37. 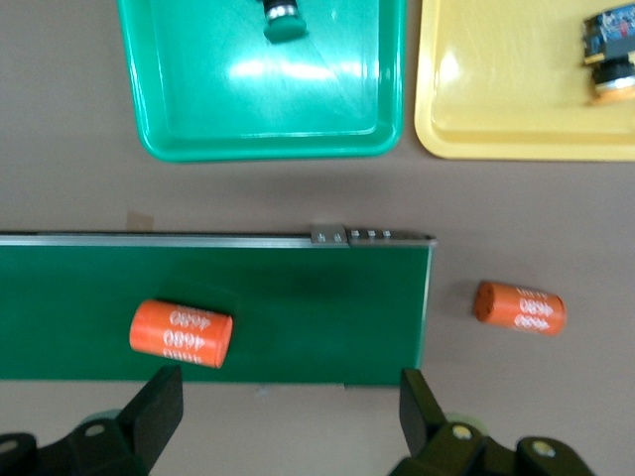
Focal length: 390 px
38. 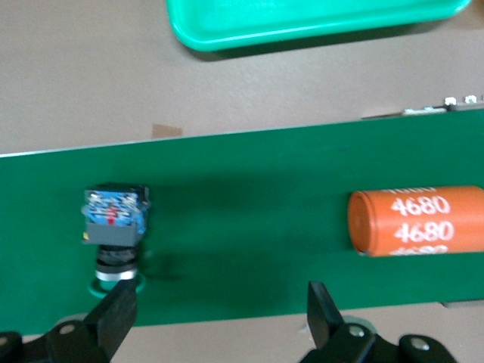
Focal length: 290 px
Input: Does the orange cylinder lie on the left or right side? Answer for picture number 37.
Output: Left
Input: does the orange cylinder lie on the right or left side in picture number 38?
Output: Right
